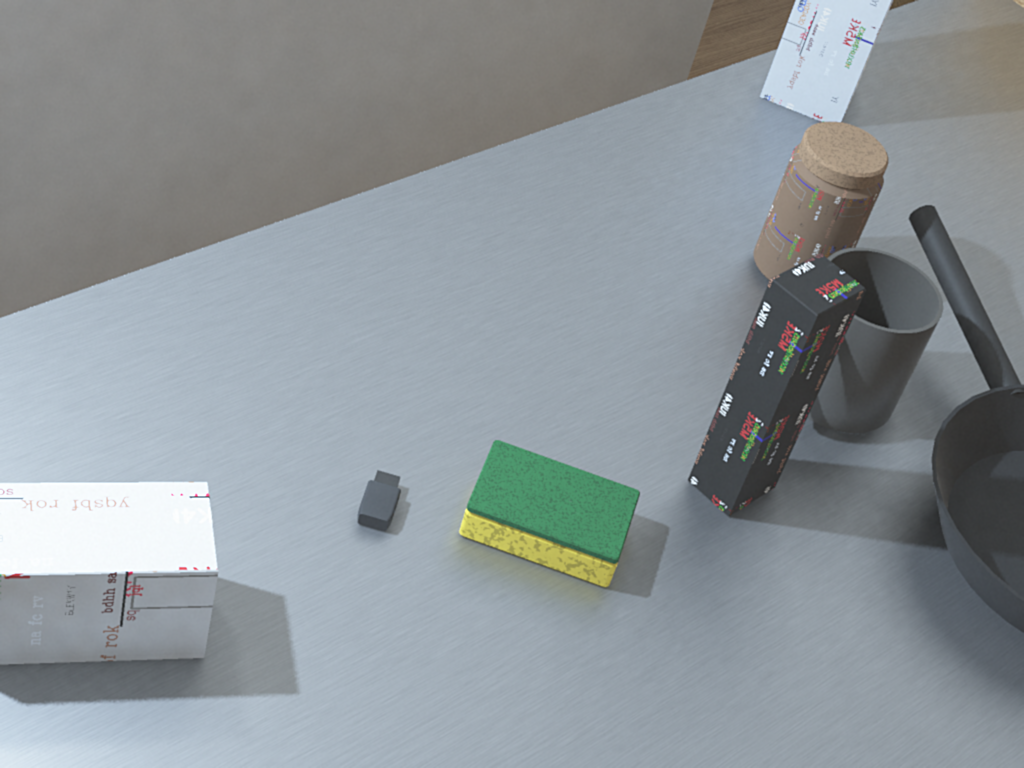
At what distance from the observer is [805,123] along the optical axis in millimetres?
1594

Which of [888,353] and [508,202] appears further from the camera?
[508,202]

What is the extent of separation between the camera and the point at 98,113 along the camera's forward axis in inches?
63.57

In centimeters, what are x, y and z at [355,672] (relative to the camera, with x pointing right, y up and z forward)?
(-9.1, -16.7, 107.6)

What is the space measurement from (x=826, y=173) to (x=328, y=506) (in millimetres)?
449

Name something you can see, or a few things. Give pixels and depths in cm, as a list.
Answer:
- mug [875, 350]: 126.4 cm
- jar [822, 197]: 135.2 cm

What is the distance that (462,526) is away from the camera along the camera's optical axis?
1.16 metres

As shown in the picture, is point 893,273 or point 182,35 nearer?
point 893,273

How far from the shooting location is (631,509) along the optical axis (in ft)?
3.86

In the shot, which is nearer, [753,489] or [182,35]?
[753,489]

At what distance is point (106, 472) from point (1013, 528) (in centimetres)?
61.2

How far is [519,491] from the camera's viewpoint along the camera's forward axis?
1.17 metres

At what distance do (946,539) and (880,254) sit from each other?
21.0 cm

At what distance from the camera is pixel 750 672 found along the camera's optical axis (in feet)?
3.74

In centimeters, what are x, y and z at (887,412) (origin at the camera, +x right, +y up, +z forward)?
(26.7, -2.0, 132.1)

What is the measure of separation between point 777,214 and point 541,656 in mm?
440

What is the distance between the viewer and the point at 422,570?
3.748 ft

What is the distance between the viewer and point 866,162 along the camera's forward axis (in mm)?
1352
